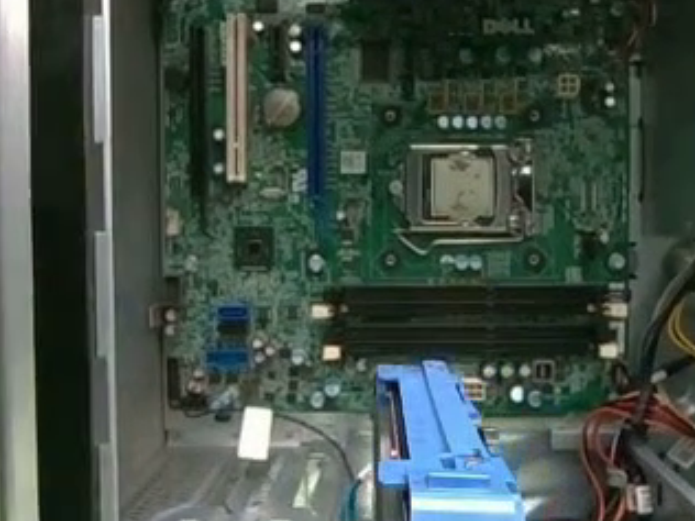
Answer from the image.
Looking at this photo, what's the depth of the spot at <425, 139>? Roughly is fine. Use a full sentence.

Seen from the camera, the spot at <425, 139> lies at a depth of 45 cm.

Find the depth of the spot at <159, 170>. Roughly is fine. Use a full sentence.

The depth of the spot at <159, 170> is 47 cm.

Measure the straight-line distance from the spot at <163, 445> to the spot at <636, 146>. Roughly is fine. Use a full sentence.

Measured point to point, the spot at <163, 445> and the spot at <636, 146> are 30 cm apart.

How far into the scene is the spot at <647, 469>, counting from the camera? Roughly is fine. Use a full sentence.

Relative to the camera, the spot at <647, 469> sits at a depth of 40 cm.

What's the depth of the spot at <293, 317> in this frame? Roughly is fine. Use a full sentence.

The spot at <293, 317> has a depth from the camera of 46 cm.

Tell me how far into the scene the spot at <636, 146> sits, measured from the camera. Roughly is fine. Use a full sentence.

The spot at <636, 146> has a depth from the camera of 46 cm.

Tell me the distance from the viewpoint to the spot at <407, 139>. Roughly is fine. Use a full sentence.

The camera sees the spot at <407, 139> at a depth of 46 cm.

